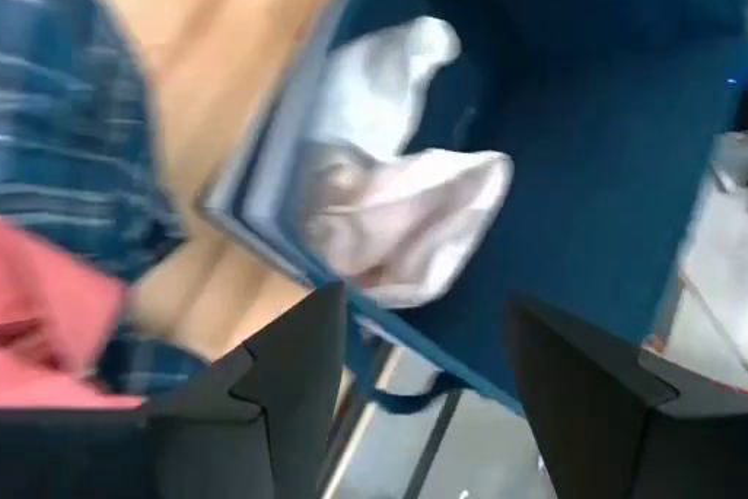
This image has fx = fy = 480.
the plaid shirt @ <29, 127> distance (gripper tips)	186 millimetres.
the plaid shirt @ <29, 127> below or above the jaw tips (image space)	Above.
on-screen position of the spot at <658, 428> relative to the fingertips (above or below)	Below.
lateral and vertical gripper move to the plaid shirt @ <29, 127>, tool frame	Left 152 millimetres, then up 30 millimetres.
